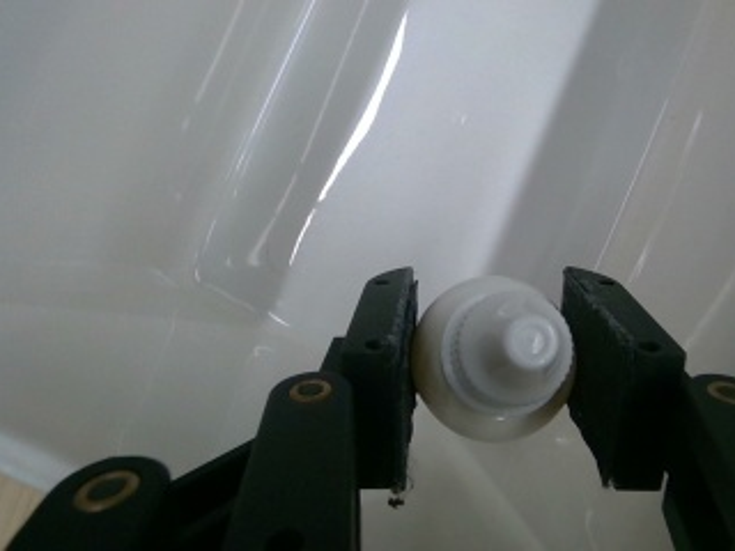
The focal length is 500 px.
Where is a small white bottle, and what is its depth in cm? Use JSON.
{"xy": [490, 345], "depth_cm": 8.1}
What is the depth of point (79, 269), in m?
0.20
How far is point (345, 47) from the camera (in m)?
0.21
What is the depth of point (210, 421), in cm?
20.1
